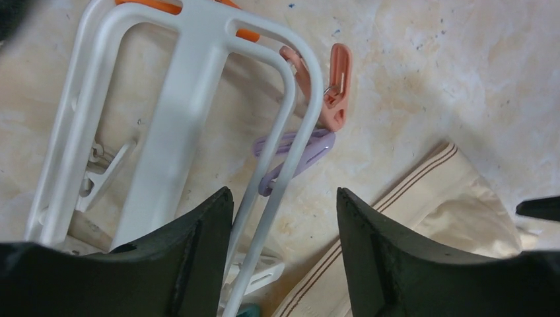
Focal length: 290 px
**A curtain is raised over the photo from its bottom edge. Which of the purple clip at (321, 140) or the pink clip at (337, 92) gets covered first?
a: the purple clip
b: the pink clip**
a: the purple clip

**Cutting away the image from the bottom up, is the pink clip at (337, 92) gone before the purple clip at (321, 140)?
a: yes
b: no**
b: no

